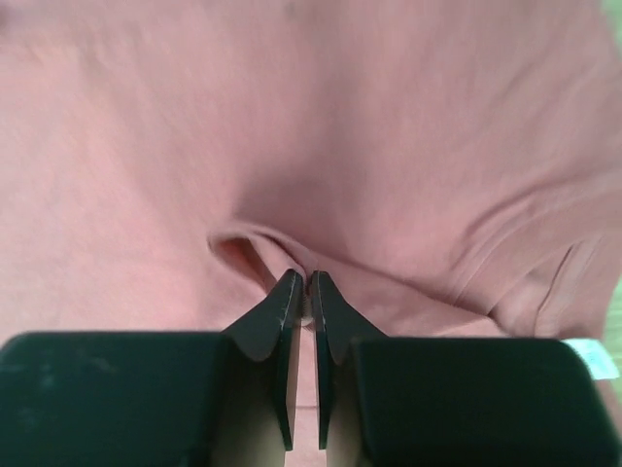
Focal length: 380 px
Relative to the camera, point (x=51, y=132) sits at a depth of 210 millimetres.
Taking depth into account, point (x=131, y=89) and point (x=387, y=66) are 125 millimetres apart.
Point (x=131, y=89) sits 189 millimetres from the camera.
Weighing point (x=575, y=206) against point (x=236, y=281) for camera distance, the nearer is point (x=575, y=206).
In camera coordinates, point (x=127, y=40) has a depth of 179 millimetres.
